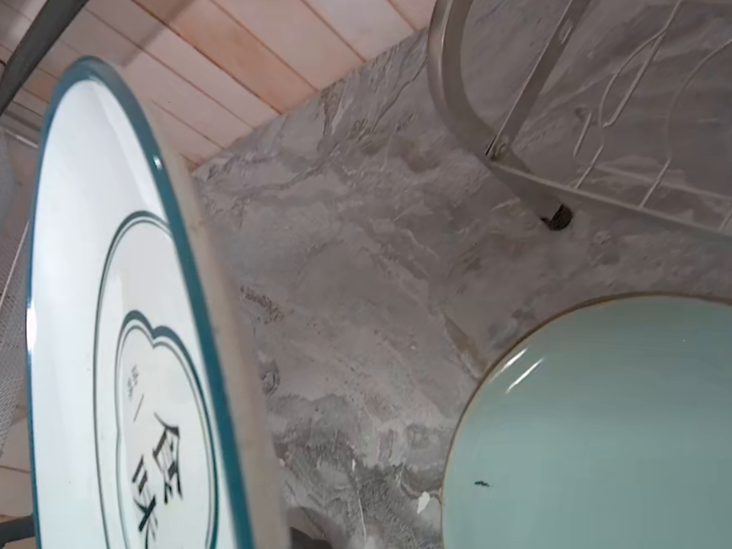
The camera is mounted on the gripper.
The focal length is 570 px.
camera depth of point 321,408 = 45.5 cm.
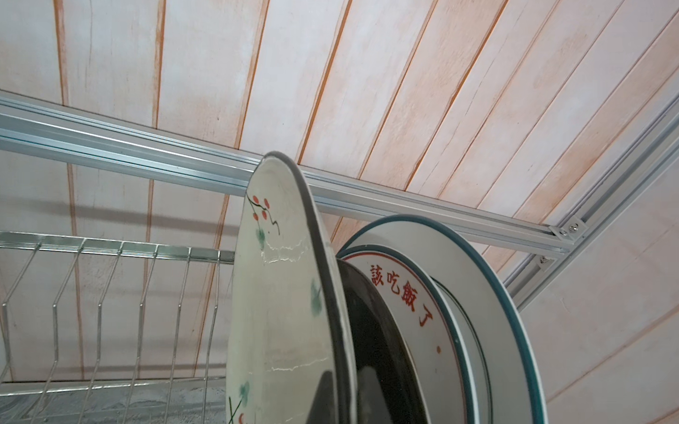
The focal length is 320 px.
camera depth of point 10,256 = 36.3 cm.
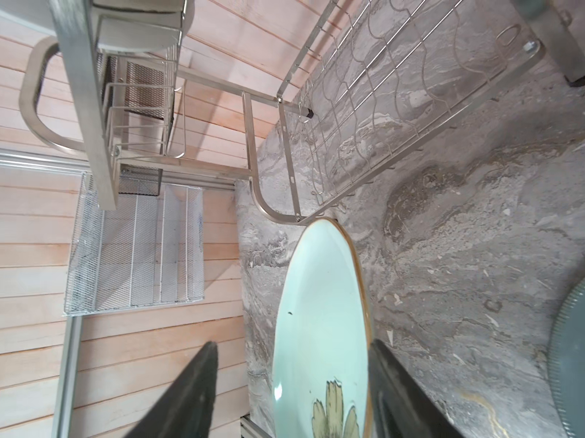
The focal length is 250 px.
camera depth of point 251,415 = 71.9 cm.
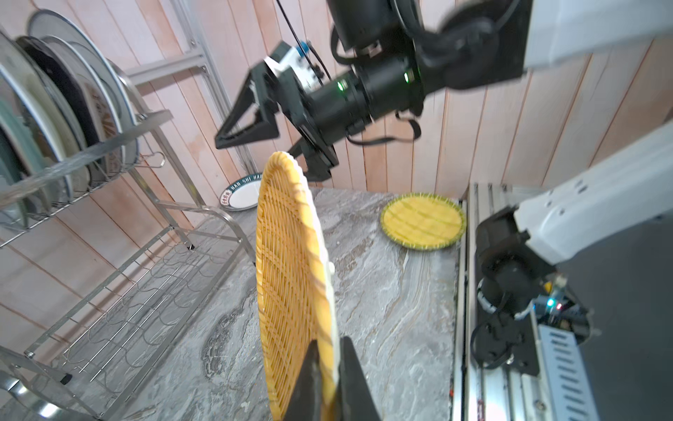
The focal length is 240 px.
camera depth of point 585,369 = 29.9 cm.
